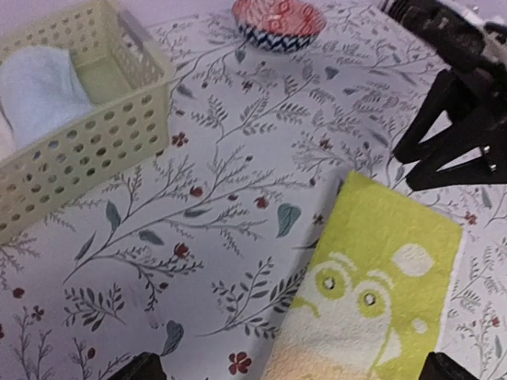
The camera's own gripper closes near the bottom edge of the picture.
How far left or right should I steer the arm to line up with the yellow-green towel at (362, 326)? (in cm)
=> Right: 5.1 centimeters.
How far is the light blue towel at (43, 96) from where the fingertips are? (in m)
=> ~0.271 meters.
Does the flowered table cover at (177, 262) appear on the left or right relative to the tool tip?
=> Left.
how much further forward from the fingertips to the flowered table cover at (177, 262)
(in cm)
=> ~12.3 centimeters.
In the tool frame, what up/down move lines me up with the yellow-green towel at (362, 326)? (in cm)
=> Down: 7.6 centimeters.
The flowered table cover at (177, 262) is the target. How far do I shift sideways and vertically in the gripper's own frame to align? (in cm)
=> Left: 8.6 centimeters, then down: 4.0 centimeters.
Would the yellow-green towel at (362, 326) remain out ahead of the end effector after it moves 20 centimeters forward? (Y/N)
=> N.
